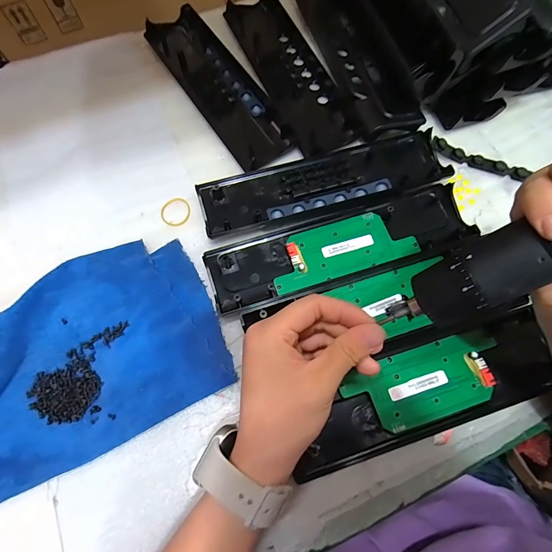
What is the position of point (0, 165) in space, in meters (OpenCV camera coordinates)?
(-0.290, -0.117, 0.366)

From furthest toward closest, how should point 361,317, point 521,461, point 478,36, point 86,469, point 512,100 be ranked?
point 521,461
point 512,100
point 478,36
point 86,469
point 361,317

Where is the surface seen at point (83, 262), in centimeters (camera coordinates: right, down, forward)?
(-17.4, -1.2, 31.5)

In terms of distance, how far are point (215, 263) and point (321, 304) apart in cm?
13.5

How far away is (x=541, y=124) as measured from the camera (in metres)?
0.38

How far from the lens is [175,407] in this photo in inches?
10.96

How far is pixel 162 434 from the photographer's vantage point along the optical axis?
27.8cm

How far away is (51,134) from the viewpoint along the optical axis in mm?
378

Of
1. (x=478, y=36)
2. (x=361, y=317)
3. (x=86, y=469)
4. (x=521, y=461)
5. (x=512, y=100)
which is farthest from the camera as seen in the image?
(x=521, y=461)

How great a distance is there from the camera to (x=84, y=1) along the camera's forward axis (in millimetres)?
768

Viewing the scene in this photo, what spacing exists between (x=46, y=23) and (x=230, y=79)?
2.185 feet

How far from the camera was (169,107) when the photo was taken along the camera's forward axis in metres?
0.39

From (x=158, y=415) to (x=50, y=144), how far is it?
12.09 inches

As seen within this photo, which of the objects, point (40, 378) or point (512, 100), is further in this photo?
point (512, 100)

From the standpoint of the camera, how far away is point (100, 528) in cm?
25.6

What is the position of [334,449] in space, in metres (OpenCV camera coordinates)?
(0.045, 0.135, 0.271)

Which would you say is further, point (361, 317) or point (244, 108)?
point (244, 108)

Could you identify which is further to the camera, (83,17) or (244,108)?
(83,17)

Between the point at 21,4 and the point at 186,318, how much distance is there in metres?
0.86

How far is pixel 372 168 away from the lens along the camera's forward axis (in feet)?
1.19

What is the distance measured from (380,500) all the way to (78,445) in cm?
23.6

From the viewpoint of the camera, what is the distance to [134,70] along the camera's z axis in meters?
0.41

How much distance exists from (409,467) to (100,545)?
23.6cm
